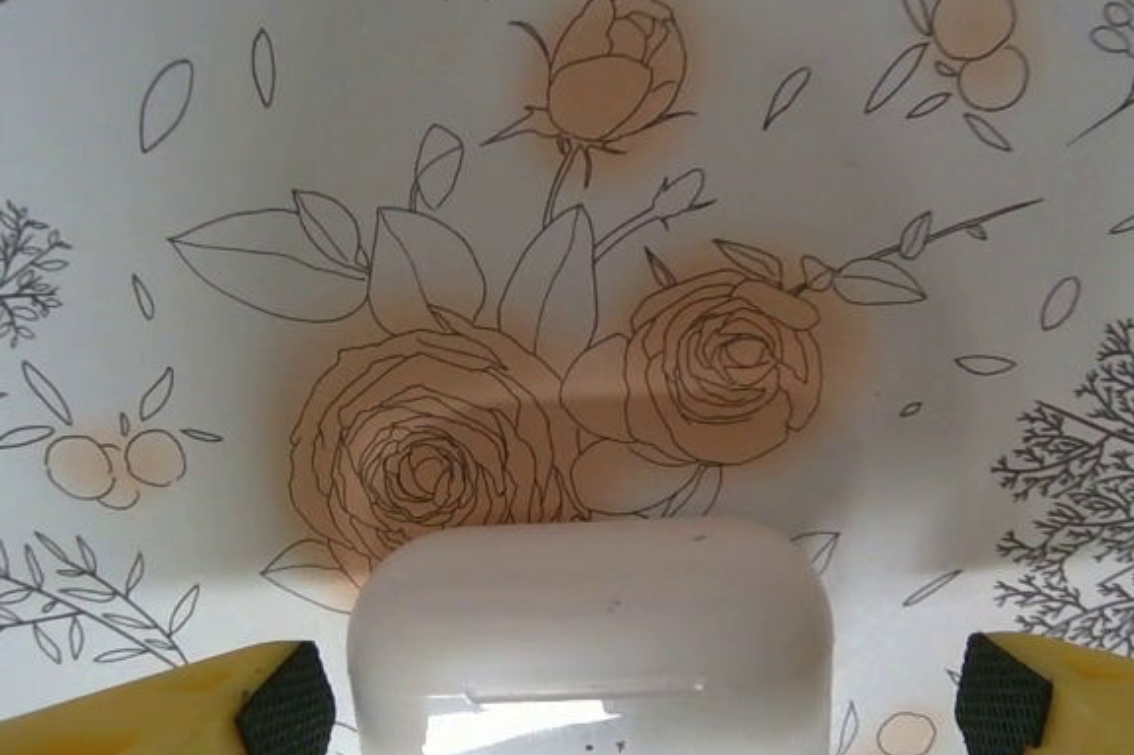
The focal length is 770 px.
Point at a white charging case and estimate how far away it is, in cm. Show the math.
Location: (602, 686)
Edge pixels: (352, 686), (829, 686)
Apparent size = 829 - 352 = 477 px
True size ≈ 5.7 cm
Depth = focal length * true size / apparent size = 770 * 5.7 / 477 = 9.2 cm
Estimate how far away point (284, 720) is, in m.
0.083
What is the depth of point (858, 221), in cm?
9.8
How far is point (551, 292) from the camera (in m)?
0.100
